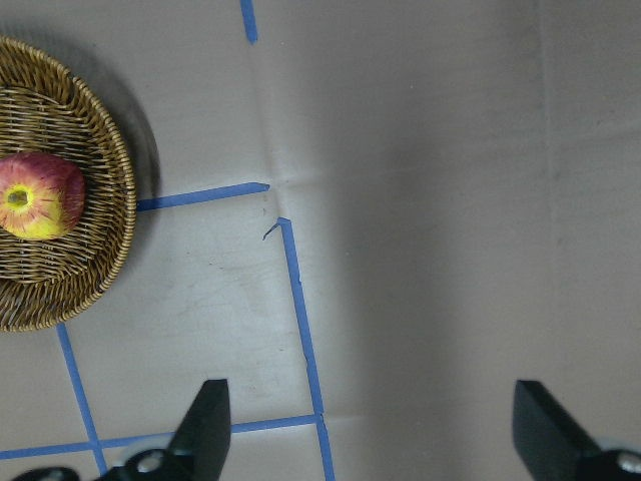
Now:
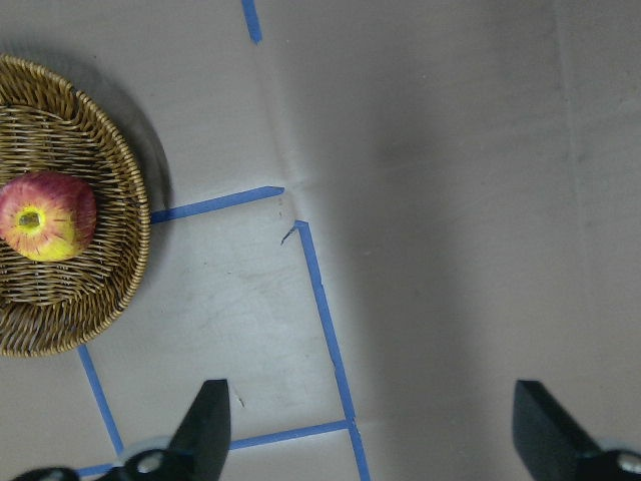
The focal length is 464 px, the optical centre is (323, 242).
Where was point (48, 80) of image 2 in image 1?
[46, 65]
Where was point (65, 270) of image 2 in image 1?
[50, 250]
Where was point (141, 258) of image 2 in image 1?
[125, 242]
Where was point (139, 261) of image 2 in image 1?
[123, 245]
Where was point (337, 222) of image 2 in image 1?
[318, 222]
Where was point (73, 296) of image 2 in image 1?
[56, 276]
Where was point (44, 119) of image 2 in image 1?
[40, 102]
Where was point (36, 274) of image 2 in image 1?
[21, 252]
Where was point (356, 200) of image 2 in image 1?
[338, 202]
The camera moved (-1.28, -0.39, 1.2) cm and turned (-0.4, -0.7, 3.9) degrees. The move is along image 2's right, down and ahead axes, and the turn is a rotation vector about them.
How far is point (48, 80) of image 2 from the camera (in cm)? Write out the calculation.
Same point in image 1: (46, 65)
Lens distortion: small
Corrected for the turn = (46, 65) rotated by (0.4, 0.7, -3.9) degrees = (42, 82)
Shift in x = 42 - 48 = -6 px, too small to triangulate
Depth by eye ≈ 35.7 cm
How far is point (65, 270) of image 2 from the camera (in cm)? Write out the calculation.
Same point in image 1: (50, 250)
Lens distortion: small
Corrected for the turn = (50, 250) rotated by (0.4, 0.7, -3.9) degrees = (59, 265)
Shift in x = 59 - 65 = -6 px, too small to triangulate
Depth by eye ≈ 42.5 cm
